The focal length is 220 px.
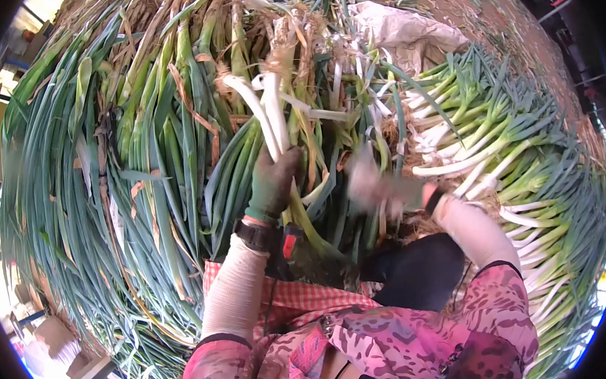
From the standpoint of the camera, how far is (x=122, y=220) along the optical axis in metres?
0.367

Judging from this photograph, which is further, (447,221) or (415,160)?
(415,160)

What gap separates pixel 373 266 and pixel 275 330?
42.8 centimetres

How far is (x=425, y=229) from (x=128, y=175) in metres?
0.781

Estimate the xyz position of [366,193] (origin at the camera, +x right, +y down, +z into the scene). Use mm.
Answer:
(145, 9, 479)

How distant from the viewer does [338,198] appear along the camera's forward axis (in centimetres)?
60.2

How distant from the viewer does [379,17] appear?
0.713 metres

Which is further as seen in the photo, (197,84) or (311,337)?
(197,84)

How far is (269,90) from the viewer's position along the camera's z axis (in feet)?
1.115

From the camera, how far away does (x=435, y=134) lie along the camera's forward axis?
2.043 ft

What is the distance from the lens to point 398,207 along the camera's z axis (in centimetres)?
45.8

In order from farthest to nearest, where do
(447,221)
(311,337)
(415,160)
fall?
(415,160)
(447,221)
(311,337)

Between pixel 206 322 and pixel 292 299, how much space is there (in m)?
0.167

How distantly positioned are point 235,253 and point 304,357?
173 mm

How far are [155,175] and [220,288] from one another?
0.255 m

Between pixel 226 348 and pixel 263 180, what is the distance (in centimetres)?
24.6

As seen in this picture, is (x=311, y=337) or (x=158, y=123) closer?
(x=311, y=337)

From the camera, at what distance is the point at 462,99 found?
2.007 feet

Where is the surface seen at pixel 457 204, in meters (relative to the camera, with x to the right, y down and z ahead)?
(0.282, 0.030, 0.317)

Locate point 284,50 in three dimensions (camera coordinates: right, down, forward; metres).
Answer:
(-0.043, -0.330, 0.435)

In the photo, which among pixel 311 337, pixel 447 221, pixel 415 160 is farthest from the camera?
pixel 415 160

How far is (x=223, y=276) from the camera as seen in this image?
28.4 cm

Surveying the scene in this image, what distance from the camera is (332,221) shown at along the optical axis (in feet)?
2.006
